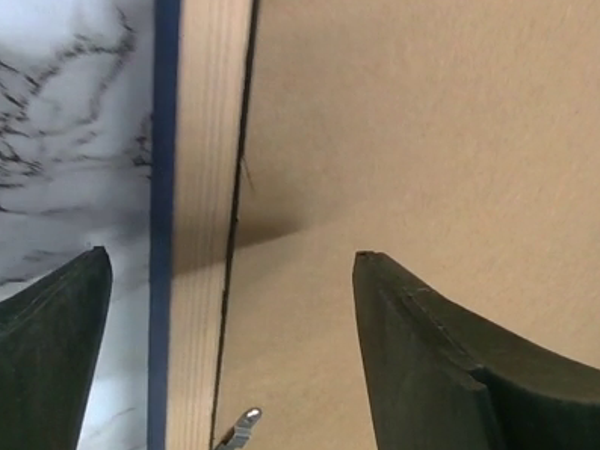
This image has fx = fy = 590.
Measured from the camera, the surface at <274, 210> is 0.16 m away.
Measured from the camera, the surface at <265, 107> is 0.14 m away.
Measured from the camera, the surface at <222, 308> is 0.17 m away.
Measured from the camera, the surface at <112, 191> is 0.15 m away.
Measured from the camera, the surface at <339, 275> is 0.18 m away.
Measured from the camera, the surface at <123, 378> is 0.18 m away.
